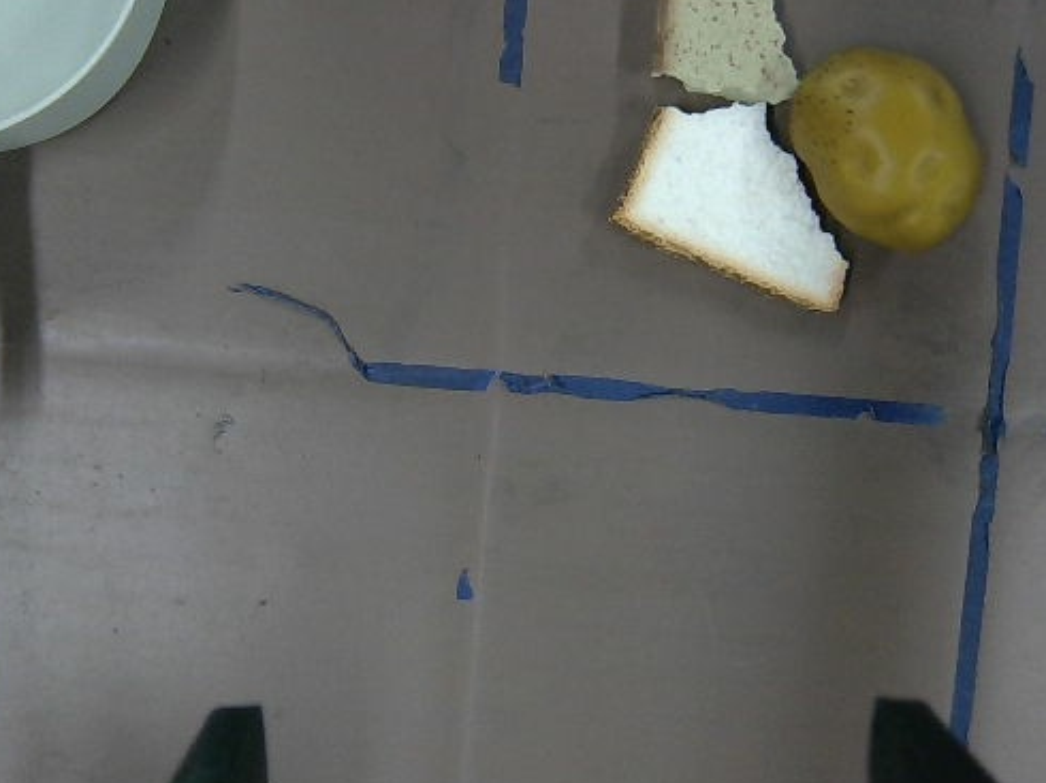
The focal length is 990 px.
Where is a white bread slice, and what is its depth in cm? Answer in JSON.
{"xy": [716, 197], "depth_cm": 43.9}
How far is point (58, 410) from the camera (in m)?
0.45
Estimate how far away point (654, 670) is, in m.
0.46
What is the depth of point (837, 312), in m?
0.46
